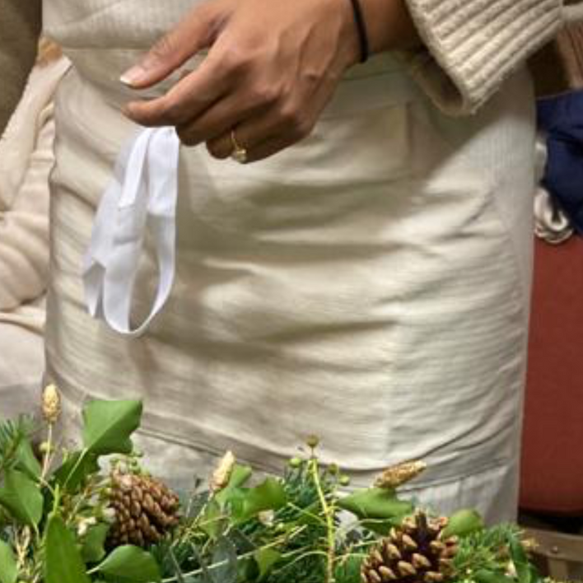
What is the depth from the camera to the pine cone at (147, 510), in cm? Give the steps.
Opposite edges: (142, 472), (142, 549)
True size across the view ~ 3.4 cm
Size in pixels = 549 - 472 = 77 px
Focal length ~ 1600 px
Distance from the camera = focal length * true size / size in pixels = 1600 * 3.4 / 77 = 70.6 cm
